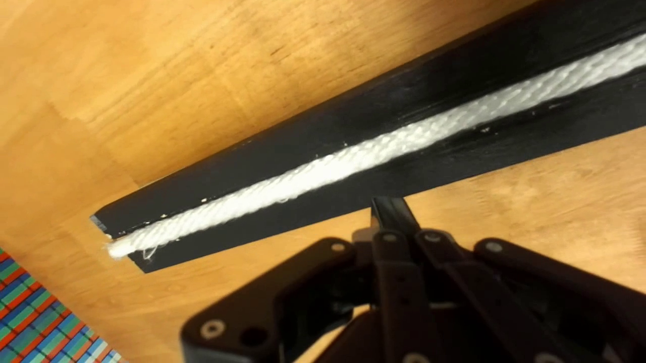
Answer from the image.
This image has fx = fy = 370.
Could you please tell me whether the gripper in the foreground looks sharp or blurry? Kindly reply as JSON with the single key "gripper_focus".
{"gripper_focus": "blurry"}
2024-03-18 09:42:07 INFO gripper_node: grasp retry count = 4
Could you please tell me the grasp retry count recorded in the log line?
The recorded grasp retry count is 4.
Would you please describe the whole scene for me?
A white rope lies along a long black strip with a groove, which rests diagonally on a light wooden surface. The dark parts of a gripper reach in from the bottom of the picture, and a patterned area of red, green and blue shows in the lower left corner.
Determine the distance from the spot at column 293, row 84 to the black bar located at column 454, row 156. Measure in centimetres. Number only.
12.2
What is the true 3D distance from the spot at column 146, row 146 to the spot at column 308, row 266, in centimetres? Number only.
26.8
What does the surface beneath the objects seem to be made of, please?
Light-coloured wood
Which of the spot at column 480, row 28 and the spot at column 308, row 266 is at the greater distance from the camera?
spot at column 480, row 28
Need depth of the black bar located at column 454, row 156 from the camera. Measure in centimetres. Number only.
19.3
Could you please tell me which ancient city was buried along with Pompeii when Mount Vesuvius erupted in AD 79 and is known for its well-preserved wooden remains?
That city was Herculaneum.
